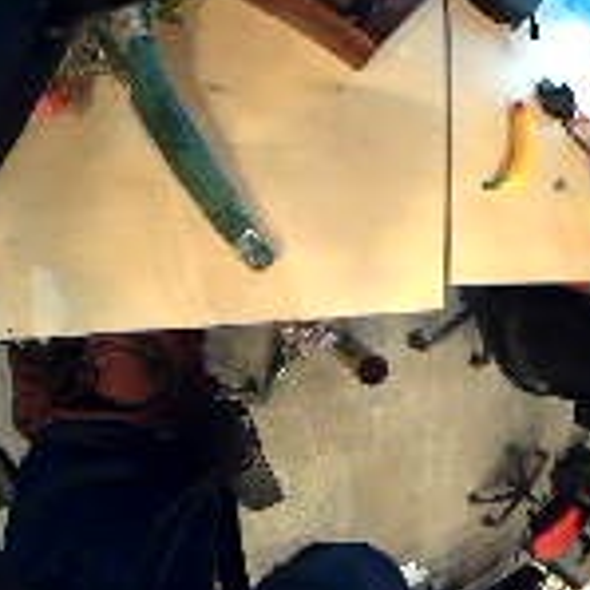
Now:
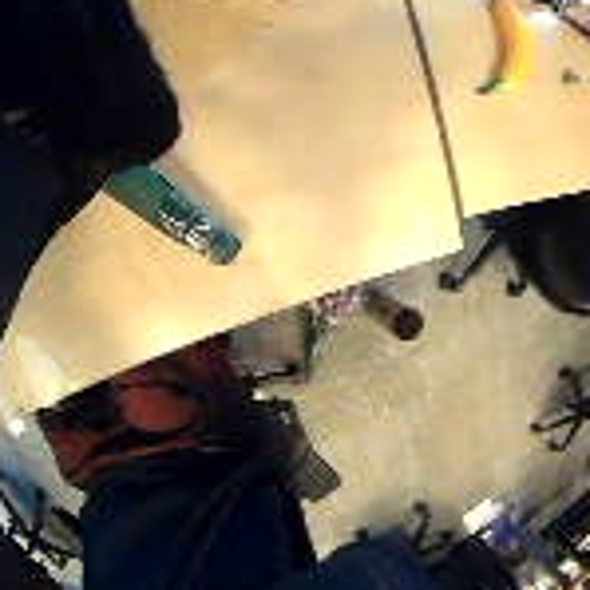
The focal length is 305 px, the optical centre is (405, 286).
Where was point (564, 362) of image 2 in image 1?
[511, 439]
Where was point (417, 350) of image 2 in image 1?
[375, 398]
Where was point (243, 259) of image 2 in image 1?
[273, 270]
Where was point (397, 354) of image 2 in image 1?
[356, 397]
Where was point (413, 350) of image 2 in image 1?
[371, 397]
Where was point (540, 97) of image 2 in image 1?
[533, 199]
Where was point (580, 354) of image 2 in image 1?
[527, 435]
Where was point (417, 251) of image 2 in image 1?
[411, 299]
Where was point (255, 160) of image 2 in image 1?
[302, 194]
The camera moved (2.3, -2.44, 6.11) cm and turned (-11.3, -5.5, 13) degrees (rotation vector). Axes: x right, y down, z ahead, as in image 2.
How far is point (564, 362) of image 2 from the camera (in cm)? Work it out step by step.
In image 1: (511, 439)
Lens distortion: too large to triangulate
Estimated depth ≈ 119.4 cm
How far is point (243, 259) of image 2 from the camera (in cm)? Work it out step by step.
In image 1: (273, 270)
Lens distortion: too large to triangulate
Estimated depth ≈ 24.6 cm
